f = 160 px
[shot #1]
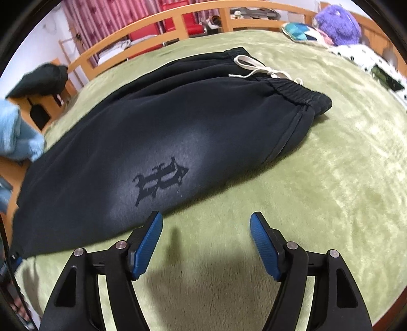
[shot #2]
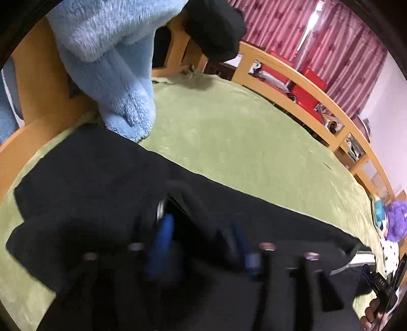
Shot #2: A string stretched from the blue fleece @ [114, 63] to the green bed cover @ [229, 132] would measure 0.306 meters.
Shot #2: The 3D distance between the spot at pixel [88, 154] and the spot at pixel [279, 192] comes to 0.364 meters.
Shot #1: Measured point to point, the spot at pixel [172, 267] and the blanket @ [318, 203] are 0.156 meters apart.
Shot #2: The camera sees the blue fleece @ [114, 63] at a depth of 0.173 meters.
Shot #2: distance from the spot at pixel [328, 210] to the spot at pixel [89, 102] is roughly 0.678 meters
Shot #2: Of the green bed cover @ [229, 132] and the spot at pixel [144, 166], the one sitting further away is the green bed cover @ [229, 132].
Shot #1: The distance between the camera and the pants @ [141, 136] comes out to 0.203 meters.
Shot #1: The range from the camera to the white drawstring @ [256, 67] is 0.237 meters.
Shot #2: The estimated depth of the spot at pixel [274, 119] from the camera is 0.568 meters.
